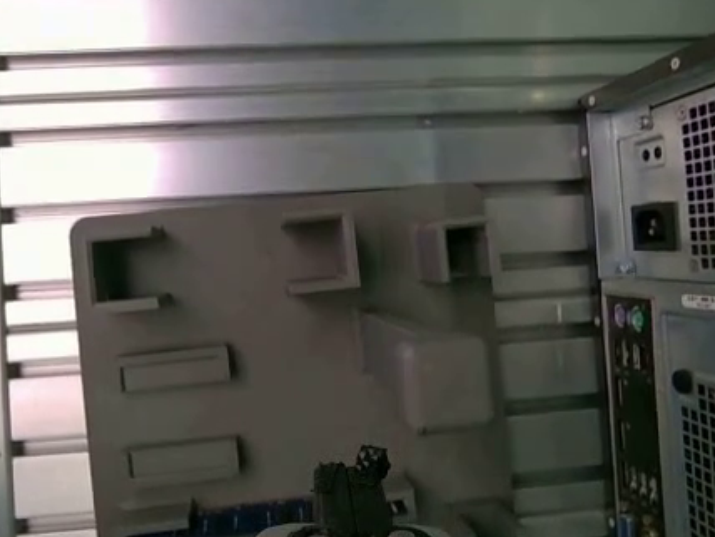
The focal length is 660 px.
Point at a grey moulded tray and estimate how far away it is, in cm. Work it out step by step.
Position in the image: (268, 337)
Edges: (274, 200), (304, 496)
Apparent size = √((304 - 274)² + (496 - 200)²) = 298 px
True size ≈ 15.3 cm
Depth = focal length · true size / apparent size = 660 · 15.3 / 298 = 33.9 cm
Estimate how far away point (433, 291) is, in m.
0.352
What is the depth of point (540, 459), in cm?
36.0
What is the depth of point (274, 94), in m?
0.354
